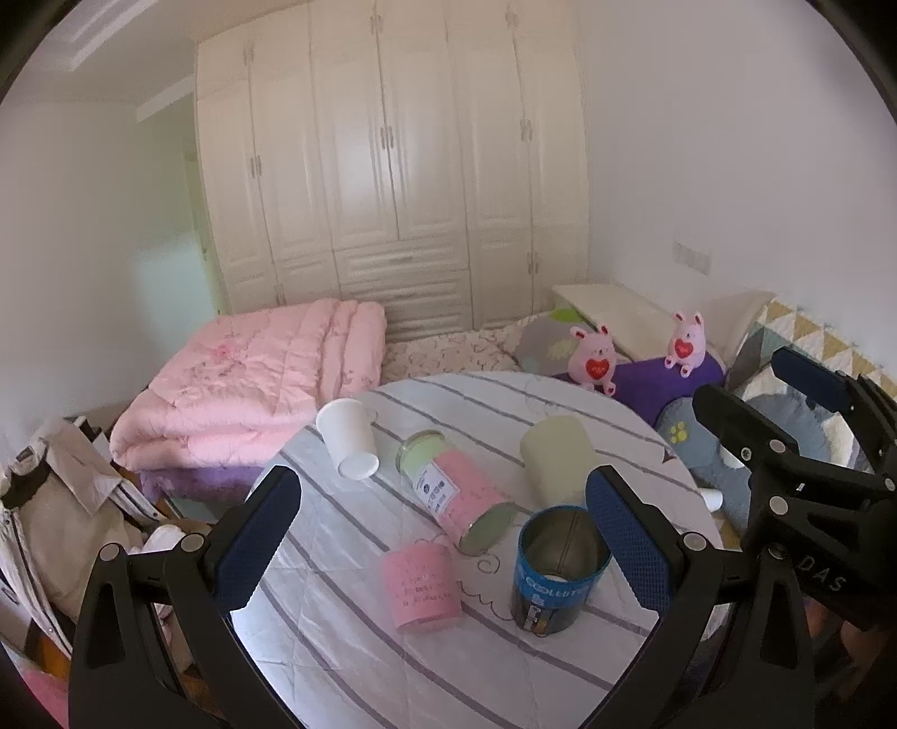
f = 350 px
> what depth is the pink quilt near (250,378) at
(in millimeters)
Around 980 millimeters.
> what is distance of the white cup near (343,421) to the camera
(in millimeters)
Around 405 millimeters.
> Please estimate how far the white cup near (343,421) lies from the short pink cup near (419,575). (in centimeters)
Around 22.1 centimeters.
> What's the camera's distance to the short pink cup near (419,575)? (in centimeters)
Around 23.3 centimeters.
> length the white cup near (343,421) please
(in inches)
Around 4.1 inches.
